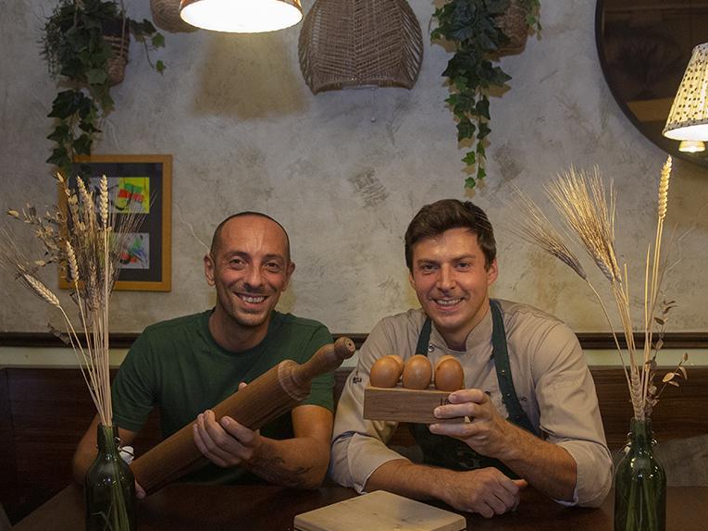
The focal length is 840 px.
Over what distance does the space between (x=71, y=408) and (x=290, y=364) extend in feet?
6.23

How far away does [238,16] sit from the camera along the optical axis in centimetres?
215

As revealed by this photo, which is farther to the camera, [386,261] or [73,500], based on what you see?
[386,261]

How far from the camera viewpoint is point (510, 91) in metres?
3.28

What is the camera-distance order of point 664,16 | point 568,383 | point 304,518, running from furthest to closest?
point 664,16 > point 568,383 > point 304,518

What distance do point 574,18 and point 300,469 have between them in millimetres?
2151

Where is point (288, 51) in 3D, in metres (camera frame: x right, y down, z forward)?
(-0.26, -0.86, 3.37)

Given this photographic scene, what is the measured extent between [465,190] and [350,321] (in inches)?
27.4

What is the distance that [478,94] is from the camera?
3266mm

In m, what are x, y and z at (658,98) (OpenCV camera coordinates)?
(1.16, -0.64, 3.17)

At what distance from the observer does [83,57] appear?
3161 millimetres

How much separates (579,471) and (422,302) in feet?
2.31

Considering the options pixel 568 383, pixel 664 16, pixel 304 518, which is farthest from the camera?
pixel 664 16

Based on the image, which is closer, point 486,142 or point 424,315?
point 424,315

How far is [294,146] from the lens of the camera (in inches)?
133

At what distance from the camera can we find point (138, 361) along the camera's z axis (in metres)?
2.57

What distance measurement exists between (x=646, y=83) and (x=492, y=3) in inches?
27.8

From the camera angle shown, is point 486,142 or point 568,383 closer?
point 568,383

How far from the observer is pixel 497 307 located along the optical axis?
8.08 feet

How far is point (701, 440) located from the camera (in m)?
3.01

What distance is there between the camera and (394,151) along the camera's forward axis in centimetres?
333

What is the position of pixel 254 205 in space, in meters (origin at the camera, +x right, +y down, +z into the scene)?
(-0.40, -0.24, 3.39)

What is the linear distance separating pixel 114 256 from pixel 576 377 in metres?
1.23
